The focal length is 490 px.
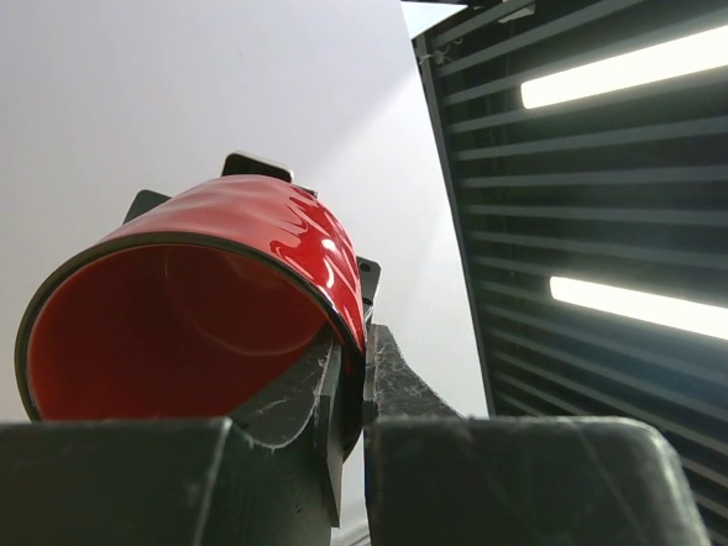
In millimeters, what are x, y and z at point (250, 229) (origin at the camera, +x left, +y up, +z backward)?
(31, 12, -132)

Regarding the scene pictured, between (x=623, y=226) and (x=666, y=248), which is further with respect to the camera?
(x=623, y=226)

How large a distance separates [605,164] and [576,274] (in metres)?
0.588

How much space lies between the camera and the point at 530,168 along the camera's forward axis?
2.468m

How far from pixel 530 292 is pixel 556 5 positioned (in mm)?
1409

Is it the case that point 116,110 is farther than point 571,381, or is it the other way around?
point 571,381

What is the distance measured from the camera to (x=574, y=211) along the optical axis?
2305 millimetres

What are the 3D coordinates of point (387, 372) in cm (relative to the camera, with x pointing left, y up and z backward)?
(-0.5, -2.1, -9.9)

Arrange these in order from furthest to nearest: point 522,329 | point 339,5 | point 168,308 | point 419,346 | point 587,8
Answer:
point 522,329 → point 587,8 → point 419,346 → point 339,5 → point 168,308

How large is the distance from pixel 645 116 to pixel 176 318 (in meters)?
2.133

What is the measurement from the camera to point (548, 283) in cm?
260.3

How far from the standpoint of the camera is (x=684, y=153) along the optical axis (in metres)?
1.778

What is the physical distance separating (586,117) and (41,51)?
2041mm

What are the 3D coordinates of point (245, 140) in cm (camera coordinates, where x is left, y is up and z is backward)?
(19.1, 21.4, -78.6)

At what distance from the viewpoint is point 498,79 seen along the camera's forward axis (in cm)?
244.4

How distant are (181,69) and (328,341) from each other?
2.431ft

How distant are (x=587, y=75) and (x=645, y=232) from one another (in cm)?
69.9

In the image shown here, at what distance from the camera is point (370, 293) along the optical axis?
0.871 feet

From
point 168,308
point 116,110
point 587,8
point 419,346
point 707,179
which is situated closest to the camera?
point 168,308

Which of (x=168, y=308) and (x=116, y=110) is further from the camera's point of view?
(x=116, y=110)

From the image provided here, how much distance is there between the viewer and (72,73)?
2.225ft

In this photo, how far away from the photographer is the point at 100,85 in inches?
27.35

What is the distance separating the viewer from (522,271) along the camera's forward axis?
2724mm
